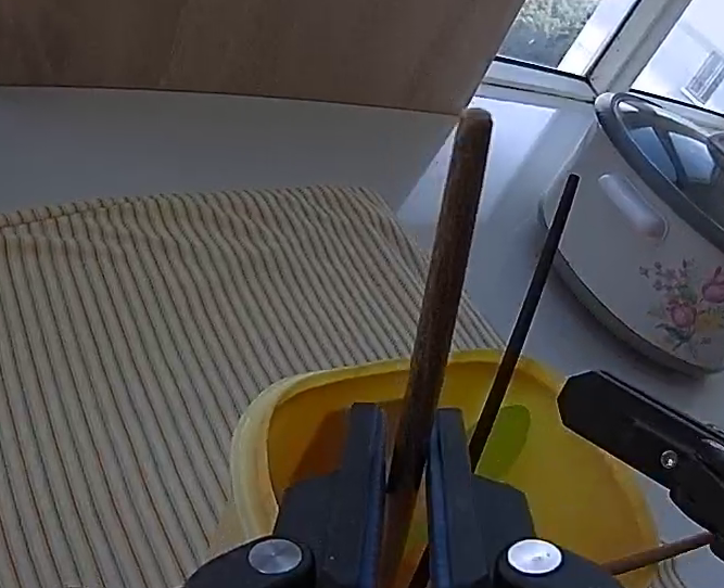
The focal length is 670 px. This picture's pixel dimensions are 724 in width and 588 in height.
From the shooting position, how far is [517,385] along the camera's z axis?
10.44 inches

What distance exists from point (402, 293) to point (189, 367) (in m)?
0.18

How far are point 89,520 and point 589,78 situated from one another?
1079mm

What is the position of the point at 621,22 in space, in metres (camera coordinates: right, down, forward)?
(0.441, -0.463, 1.017)

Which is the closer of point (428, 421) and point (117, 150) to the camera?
point (428, 421)

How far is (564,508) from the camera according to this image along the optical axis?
10.06 inches

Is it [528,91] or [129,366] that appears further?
[528,91]

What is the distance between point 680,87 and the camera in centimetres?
132.3

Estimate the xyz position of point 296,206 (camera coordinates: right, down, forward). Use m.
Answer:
(-0.049, -0.065, 0.496)

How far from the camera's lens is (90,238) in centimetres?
39.2

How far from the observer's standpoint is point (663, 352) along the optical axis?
53.9 cm

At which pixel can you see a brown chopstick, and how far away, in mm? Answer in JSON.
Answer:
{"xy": [443, 289], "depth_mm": 110}

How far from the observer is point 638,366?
1.879 feet

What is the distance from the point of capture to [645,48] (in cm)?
102.7

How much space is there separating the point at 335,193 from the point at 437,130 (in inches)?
9.83

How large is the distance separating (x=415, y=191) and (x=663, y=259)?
23.4 centimetres

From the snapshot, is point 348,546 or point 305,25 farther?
point 305,25

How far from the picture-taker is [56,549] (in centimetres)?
26.2

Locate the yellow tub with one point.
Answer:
(283,441)
